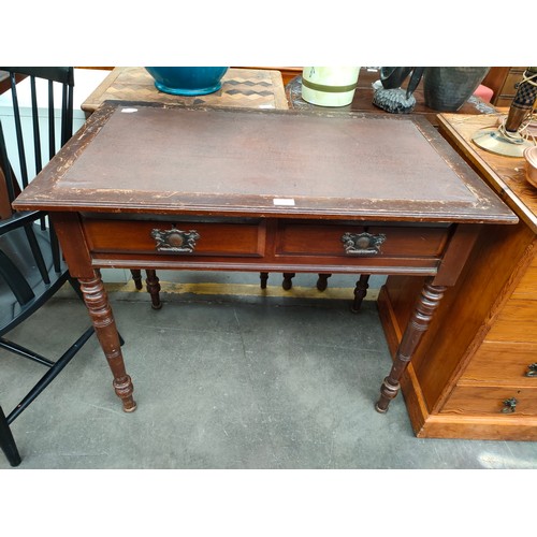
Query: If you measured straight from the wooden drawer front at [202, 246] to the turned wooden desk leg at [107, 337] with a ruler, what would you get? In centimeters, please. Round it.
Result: 40 cm.
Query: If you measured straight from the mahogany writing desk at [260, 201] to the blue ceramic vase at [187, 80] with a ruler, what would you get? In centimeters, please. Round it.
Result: 69 cm.
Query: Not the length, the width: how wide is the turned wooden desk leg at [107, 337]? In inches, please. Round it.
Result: 2 in.
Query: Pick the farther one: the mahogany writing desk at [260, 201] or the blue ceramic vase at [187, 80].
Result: The blue ceramic vase.
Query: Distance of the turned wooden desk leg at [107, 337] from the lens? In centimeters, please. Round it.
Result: 145 cm.
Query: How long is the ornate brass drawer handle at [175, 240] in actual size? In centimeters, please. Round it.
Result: 10 cm.
